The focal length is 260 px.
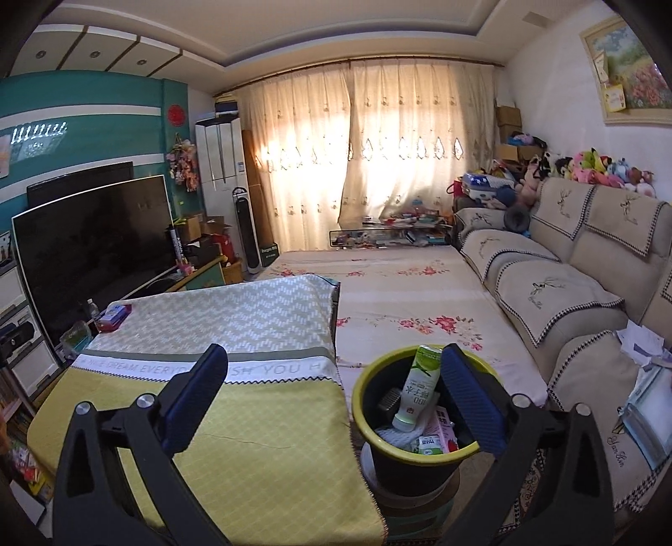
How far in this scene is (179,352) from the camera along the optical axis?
0.402 metres

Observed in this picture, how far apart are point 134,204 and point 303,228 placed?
193.9 centimetres

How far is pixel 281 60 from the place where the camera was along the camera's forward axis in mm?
2003

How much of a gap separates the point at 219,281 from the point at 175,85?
2.253 metres

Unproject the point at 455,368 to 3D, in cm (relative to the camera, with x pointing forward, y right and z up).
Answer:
(9.3, 5.0, -3.8)

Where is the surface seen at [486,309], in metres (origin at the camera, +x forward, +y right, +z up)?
(1.306, 0.886, -0.200)

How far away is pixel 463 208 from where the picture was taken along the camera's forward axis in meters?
2.141

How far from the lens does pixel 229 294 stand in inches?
22.79

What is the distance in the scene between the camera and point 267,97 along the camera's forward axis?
2475 millimetres

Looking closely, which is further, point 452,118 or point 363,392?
point 452,118

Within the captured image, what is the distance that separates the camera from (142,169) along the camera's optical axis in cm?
175.3

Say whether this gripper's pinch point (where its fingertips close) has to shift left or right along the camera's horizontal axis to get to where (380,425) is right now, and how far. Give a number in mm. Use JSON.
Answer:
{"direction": "right", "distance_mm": 84}

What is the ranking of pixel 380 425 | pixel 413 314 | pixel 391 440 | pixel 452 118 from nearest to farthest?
pixel 391 440, pixel 380 425, pixel 413 314, pixel 452 118

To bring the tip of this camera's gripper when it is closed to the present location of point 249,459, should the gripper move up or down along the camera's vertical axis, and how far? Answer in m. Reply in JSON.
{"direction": "down", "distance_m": 0.165}

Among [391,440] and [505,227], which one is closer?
[391,440]

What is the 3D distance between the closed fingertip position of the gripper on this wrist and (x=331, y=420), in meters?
0.195

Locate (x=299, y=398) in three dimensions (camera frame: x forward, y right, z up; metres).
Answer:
(0.305, -0.044, -0.159)

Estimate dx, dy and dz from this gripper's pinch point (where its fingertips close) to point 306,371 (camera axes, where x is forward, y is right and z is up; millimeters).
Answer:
(220, -39, -101)

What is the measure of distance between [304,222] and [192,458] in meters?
2.934

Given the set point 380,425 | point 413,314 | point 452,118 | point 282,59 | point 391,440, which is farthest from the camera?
point 452,118

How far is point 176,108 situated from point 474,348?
329.3 cm

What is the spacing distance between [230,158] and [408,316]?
2.363 meters

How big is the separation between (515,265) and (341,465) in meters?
1.400

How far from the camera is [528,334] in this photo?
90.4 centimetres

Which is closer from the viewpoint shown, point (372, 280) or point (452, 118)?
point (372, 280)

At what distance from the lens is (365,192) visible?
2.810 m

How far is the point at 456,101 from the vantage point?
2133 millimetres
